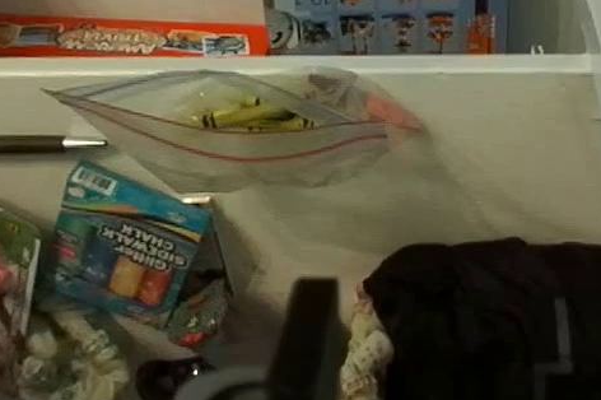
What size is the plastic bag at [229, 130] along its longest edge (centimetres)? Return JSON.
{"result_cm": 19.3}
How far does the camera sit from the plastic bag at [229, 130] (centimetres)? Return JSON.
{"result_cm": 55.6}
